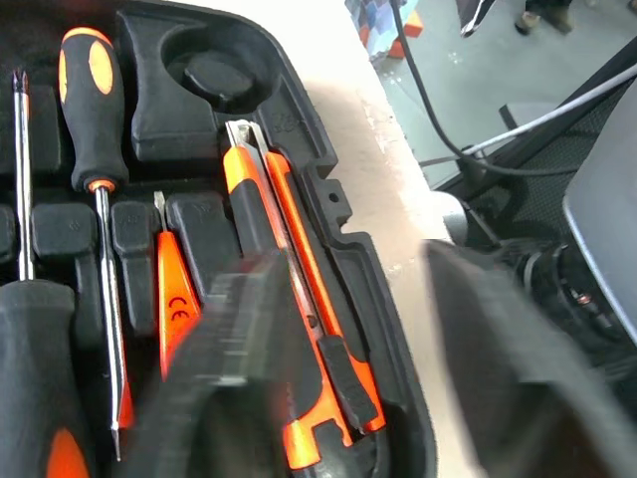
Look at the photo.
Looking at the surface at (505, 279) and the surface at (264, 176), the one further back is the surface at (264, 176).
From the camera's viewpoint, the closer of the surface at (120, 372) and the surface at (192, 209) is the surface at (120, 372).
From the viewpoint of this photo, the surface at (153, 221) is 144 millimetres away.
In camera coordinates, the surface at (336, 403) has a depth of 131 millimetres.
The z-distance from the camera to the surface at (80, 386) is 118 millimetres.
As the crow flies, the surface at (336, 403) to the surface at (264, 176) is 93 millimetres.
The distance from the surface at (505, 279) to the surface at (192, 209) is 114 millimetres.
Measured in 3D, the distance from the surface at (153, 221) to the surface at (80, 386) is 59 millimetres.
